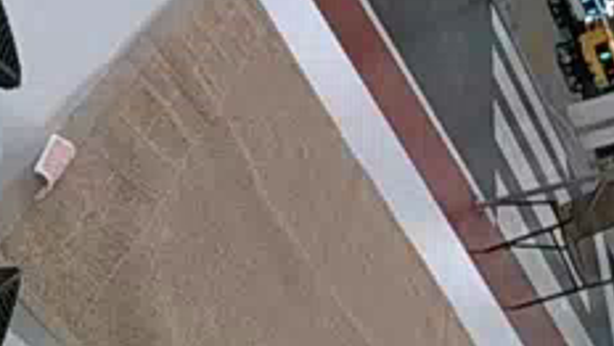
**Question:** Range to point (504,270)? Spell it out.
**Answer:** Three hundred eighty-four centimetres

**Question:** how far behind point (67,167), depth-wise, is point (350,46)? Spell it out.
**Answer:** Two hundred fifty-eight centimetres

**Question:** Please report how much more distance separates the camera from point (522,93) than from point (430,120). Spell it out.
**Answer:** Two hundred seventy-two centimetres

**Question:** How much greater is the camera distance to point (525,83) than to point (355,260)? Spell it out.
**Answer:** Six hundred three centimetres

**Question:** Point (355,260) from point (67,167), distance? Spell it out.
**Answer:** Twenty-eight centimetres

